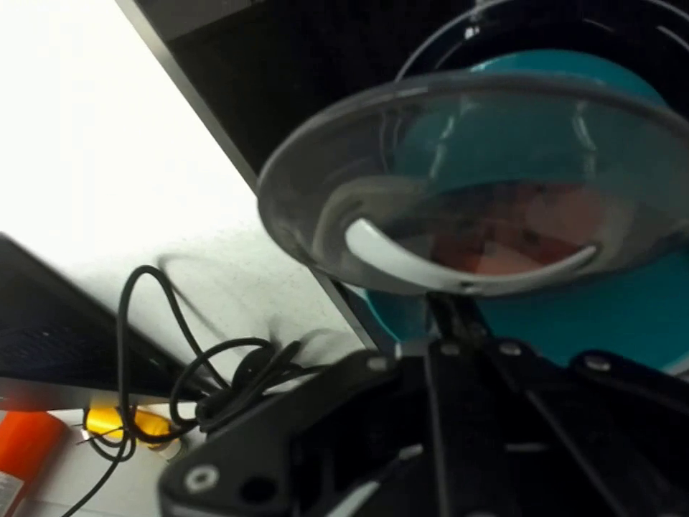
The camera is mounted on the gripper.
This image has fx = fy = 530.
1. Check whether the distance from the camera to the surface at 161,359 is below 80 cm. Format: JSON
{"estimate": true}
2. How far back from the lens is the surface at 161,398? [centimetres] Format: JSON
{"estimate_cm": 48.6}
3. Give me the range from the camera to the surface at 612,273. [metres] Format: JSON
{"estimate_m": 0.150}
